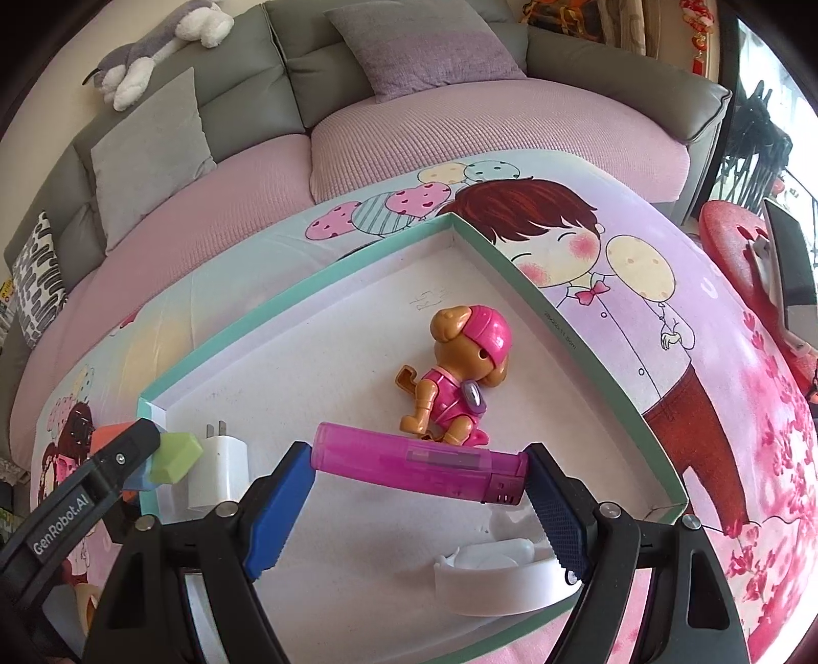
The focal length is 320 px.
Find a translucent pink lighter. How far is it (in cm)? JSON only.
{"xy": [418, 463], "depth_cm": 10.4}
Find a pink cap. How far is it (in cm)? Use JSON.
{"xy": [493, 330], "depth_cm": 14.4}
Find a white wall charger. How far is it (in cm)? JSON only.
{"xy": [217, 473], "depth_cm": 14.2}
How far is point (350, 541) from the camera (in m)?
0.14
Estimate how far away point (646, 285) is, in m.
0.17
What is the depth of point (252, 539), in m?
0.06
